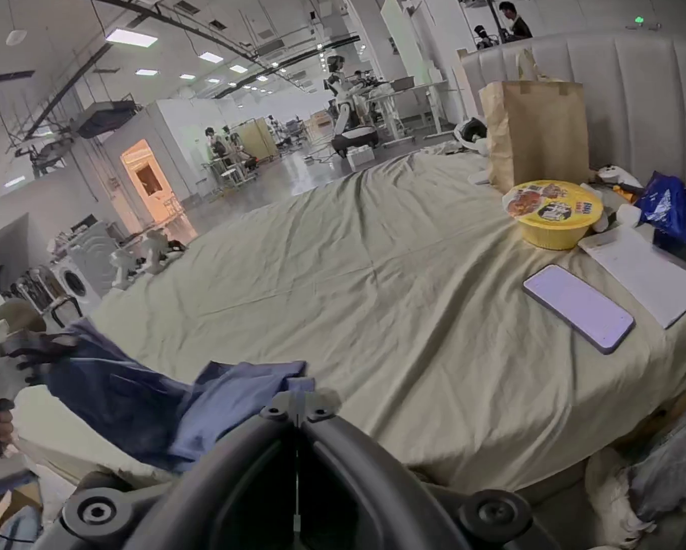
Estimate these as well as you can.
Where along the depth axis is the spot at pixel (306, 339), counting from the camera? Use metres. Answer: 0.424 metres.
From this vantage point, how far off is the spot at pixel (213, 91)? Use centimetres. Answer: 604.8 centimetres.
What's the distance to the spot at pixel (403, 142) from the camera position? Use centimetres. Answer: 372.3 centimetres.
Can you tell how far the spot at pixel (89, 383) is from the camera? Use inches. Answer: 9.5 inches.
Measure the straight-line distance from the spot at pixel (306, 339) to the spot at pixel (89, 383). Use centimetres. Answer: 31.5 centimetres.
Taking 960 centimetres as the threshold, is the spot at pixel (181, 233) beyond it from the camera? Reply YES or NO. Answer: NO.
